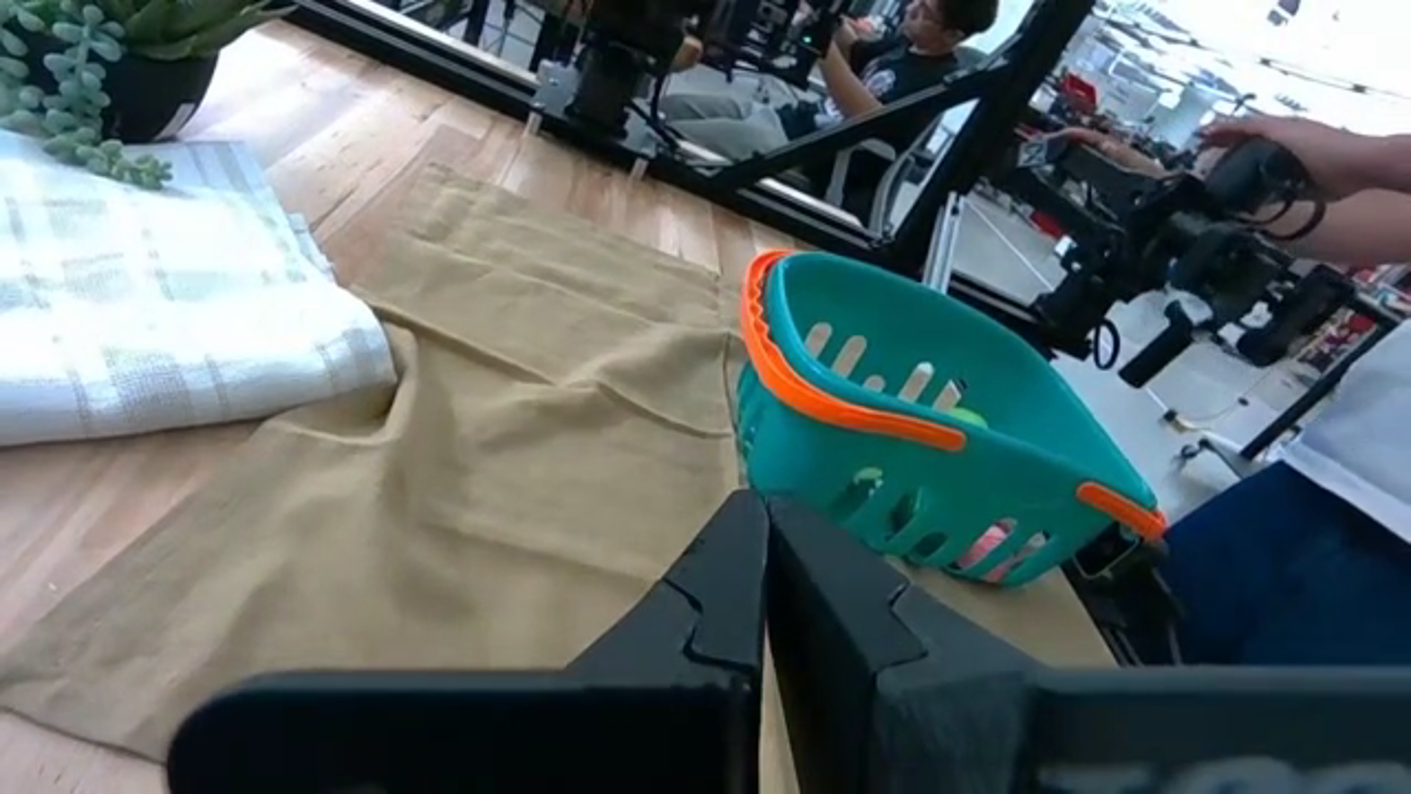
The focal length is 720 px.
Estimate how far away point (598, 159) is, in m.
0.702
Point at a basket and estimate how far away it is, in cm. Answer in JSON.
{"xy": [977, 486], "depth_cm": 33.6}
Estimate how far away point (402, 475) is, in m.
0.273
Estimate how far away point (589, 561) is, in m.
0.298
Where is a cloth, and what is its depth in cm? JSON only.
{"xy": [184, 323], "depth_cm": 27.4}
